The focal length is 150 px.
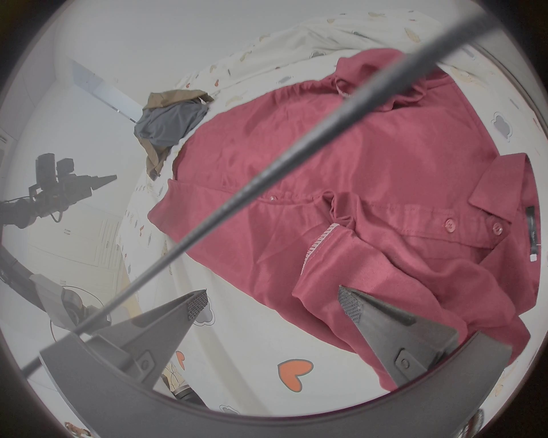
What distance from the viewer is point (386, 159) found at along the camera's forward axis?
0.414ft

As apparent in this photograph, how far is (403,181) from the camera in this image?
11.3 centimetres

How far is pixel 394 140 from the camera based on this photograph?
12.4 cm

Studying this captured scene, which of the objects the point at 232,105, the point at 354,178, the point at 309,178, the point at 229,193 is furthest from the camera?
the point at 232,105

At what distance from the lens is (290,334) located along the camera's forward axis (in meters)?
0.121

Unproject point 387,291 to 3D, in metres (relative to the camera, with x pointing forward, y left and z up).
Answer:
(0.067, -0.065, -0.042)

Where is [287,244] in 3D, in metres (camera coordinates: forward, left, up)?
(0.135, -0.013, -0.023)

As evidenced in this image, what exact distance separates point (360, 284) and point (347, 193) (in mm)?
81

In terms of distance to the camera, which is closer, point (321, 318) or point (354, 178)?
point (321, 318)

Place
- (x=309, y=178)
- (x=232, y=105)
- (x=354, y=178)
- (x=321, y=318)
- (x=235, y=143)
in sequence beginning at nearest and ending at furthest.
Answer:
(x=321, y=318) < (x=354, y=178) < (x=309, y=178) < (x=235, y=143) < (x=232, y=105)

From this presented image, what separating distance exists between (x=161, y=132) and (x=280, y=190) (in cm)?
60.0

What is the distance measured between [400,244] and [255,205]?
140 mm

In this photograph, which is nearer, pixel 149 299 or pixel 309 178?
pixel 309 178

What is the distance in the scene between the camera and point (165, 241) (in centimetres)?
29.7

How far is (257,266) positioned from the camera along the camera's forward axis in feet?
0.426

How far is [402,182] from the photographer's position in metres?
0.114

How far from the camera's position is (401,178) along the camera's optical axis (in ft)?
0.377

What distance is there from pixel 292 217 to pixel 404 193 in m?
0.113

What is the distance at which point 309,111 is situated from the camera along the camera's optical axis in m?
0.200

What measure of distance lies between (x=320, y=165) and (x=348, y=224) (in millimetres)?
88

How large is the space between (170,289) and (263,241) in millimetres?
246

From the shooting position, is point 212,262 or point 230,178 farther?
point 230,178

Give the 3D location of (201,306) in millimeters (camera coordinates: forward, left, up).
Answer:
(82, 47, -56)
